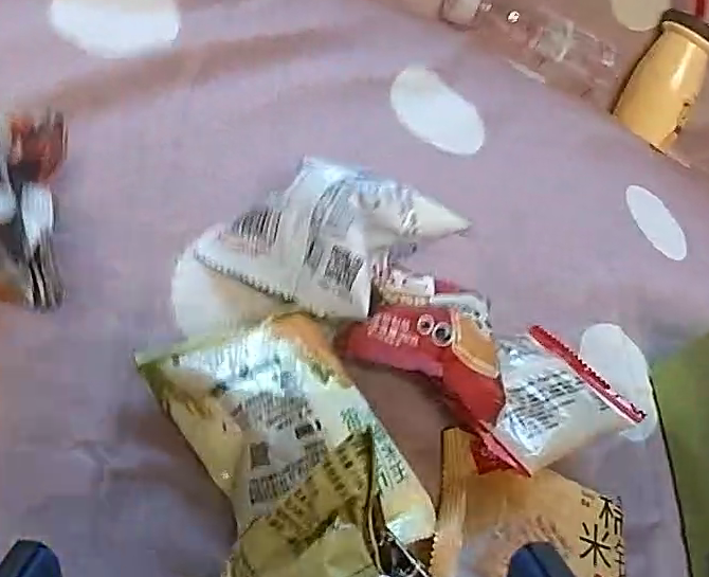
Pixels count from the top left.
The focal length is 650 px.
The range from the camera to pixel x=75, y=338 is 19.2 centimeters.
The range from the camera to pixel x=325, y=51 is 35.5 centimeters.
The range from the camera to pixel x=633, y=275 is 38.9 centimeters.
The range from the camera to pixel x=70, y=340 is 19.0 centimeters.
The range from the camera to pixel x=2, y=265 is 15.6 centimeters.
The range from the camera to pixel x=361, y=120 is 33.2 centimeters.
